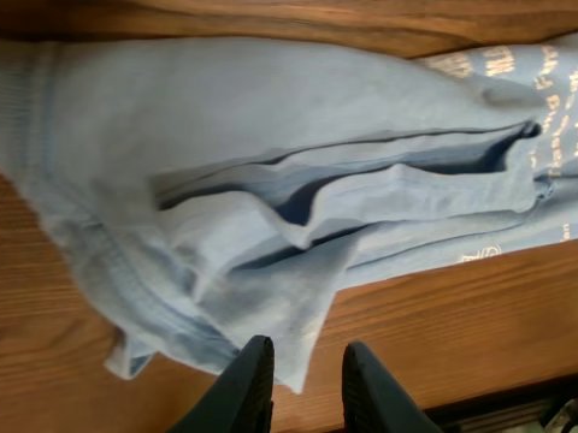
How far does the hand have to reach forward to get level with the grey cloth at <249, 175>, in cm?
9.0 cm.

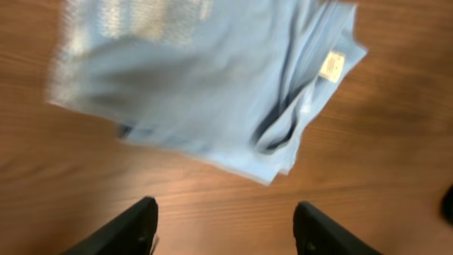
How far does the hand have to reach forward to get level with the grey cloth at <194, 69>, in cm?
15.4 cm.

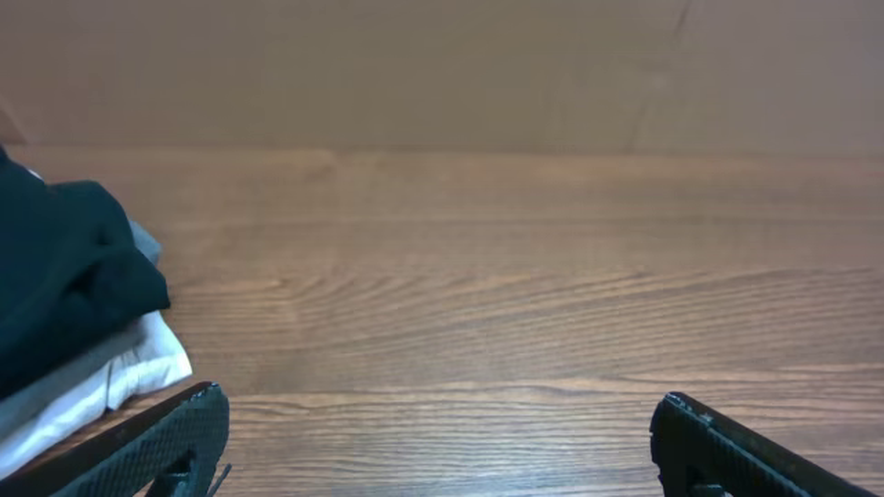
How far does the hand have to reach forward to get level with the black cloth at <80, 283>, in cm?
14.9 cm.

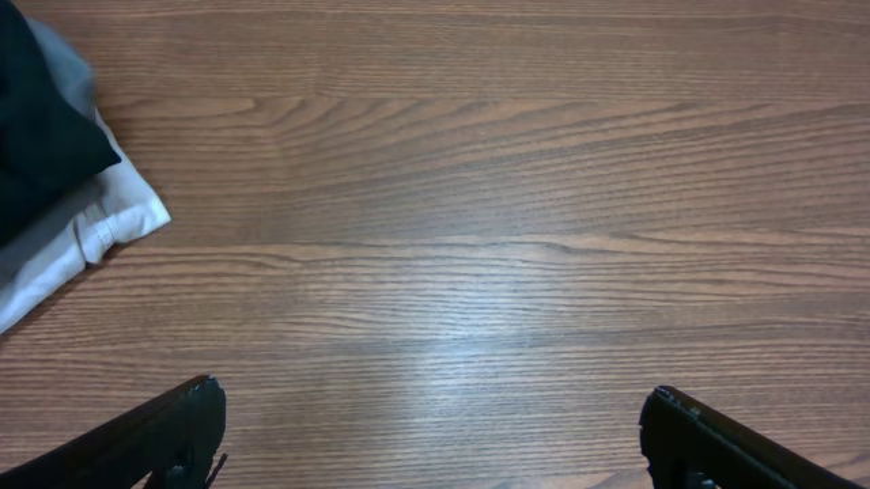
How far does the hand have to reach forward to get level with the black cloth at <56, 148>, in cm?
14.5 cm.

